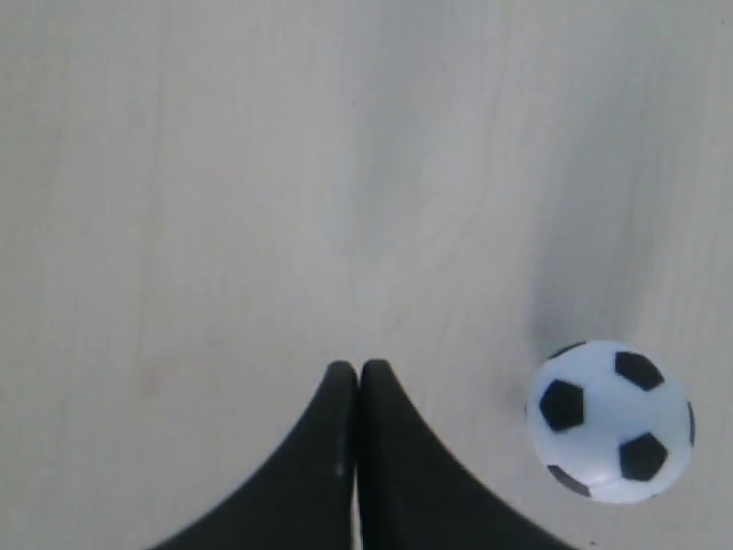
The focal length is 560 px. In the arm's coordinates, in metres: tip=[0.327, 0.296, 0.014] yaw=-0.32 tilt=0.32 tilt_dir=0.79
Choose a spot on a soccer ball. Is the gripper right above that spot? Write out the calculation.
Soccer ball: at (609, 421)
Where the gripper would land: (351, 377)
Gap right in the image ≈ 0.045 m
Gap up in the image ≈ 0.001 m
Image right, in the arm's axes = (cos(yaw), sin(yaw)) = (cos(-0.32), sin(-0.32)) = (0.949, -0.315)
Image up, in the arm's axes = (-sin(yaw), cos(yaw)) = (0.315, 0.949)
Move = gap right * image right + gap up * image up = 0.045 * (0.949, -0.315) + 0.001 * (0.315, 0.949) = (0.043, -0.013) m
Goal = tip + move = (0.327, 0.296) + (0.043, -0.013) = (0.370, 0.283) m
Distance to move = sqrt(0.043^2 + (-0.013)^2) = 0.045 m
Lined up (within 0.02 m)? 0.045 >= 0.02, so no
